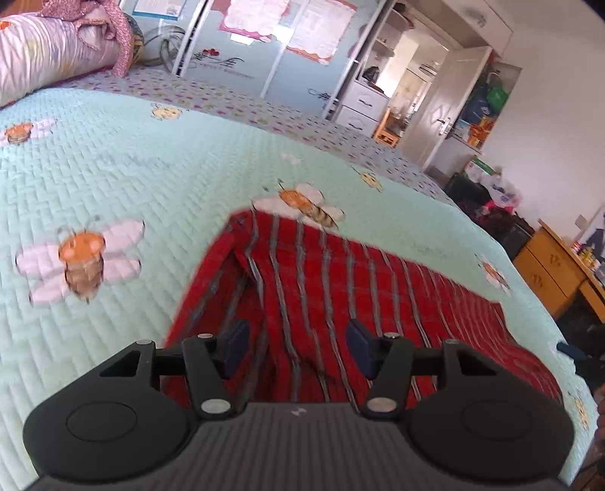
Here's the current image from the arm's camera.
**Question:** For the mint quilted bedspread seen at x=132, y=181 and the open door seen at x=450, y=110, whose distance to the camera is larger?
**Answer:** open door

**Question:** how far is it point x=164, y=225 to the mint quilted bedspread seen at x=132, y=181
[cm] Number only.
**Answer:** 10.0

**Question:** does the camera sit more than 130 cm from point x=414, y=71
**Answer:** yes

